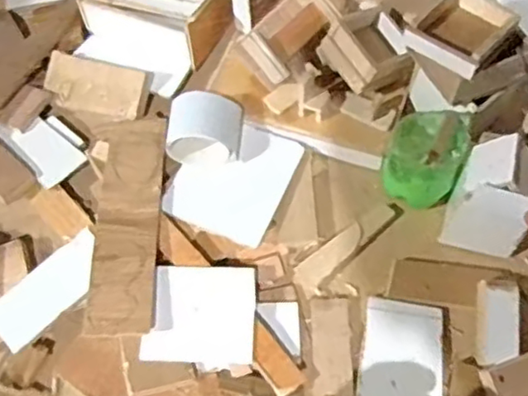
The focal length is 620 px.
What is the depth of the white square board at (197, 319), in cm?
46.7
